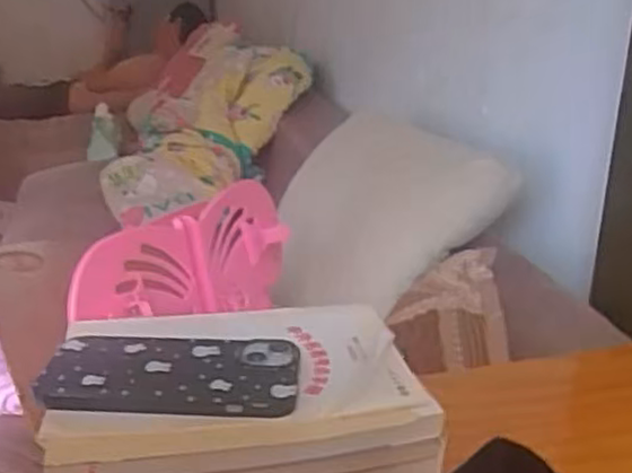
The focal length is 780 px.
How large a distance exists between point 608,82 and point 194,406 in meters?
1.105

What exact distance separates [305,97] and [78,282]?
4.682 ft

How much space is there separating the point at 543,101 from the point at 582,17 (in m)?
0.220

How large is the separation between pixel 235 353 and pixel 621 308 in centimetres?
66.5

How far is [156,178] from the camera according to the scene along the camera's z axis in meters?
1.974

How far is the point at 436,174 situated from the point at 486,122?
381 millimetres

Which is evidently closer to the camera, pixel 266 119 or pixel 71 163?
pixel 266 119

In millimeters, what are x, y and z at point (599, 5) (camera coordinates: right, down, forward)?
(421, -344, 1196)

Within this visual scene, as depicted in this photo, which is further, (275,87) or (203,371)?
(275,87)

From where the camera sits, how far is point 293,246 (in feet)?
4.109

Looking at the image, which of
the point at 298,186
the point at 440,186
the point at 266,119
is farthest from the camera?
the point at 266,119

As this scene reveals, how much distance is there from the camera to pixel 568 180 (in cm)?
150.3

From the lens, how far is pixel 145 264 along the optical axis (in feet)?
2.862

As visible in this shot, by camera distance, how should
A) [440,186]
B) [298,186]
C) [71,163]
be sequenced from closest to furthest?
1. [440,186]
2. [298,186]
3. [71,163]

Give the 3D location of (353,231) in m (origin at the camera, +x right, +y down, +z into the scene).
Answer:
(0.058, -0.006, 1.233)

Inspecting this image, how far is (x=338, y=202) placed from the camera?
1267 millimetres

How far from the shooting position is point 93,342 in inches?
18.78

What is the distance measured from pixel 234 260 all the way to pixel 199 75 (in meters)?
1.620

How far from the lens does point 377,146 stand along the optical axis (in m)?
1.320

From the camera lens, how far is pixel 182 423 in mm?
408

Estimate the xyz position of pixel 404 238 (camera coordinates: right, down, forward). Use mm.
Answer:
(134, 4, 1197)

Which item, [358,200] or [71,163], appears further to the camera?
[71,163]

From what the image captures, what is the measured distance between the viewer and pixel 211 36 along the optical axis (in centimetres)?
275.1
